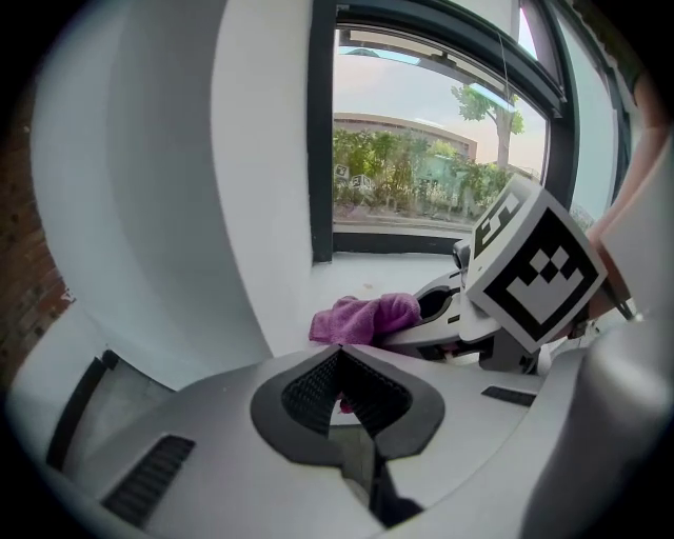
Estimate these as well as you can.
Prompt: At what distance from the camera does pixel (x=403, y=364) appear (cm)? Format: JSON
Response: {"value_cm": 7.4}

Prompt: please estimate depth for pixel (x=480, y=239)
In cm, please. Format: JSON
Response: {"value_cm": 8.2}

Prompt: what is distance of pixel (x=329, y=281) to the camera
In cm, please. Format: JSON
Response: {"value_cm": 29.6}

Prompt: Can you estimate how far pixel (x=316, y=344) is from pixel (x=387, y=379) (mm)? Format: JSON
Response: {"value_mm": 136}

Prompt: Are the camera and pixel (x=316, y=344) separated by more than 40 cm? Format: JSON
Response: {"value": false}

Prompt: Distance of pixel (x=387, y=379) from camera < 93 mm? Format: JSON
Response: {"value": true}

